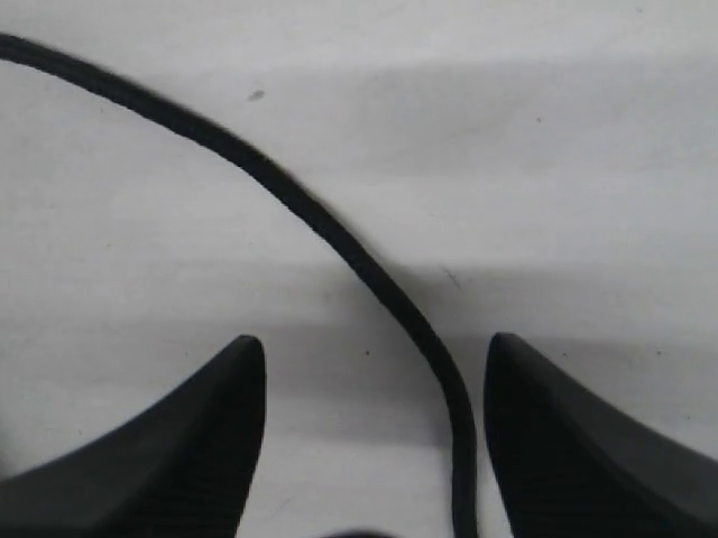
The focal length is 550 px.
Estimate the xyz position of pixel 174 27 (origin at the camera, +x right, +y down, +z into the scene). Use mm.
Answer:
(-52, -63, 159)

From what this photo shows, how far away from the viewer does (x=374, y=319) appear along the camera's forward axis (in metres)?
0.168

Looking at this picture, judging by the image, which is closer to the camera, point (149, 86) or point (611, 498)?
point (611, 498)

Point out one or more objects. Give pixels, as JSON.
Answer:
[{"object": "cord", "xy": [325, 225]}]

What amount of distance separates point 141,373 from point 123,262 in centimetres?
3.8

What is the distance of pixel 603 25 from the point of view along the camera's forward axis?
14.2cm

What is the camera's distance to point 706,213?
14.7 centimetres

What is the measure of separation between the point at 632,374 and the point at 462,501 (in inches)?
2.49

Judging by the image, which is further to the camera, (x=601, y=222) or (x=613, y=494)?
(x=601, y=222)

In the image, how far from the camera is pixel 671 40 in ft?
0.460

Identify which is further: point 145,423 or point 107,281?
point 107,281

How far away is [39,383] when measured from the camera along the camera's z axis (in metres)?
0.191

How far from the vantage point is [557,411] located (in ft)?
0.293

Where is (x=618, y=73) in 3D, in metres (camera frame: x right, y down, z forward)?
(0.067, -0.044, 0.144)

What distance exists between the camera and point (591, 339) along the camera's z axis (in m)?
0.159

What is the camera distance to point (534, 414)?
0.325 feet

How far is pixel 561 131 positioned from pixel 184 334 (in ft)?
0.422

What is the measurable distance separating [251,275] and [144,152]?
49mm
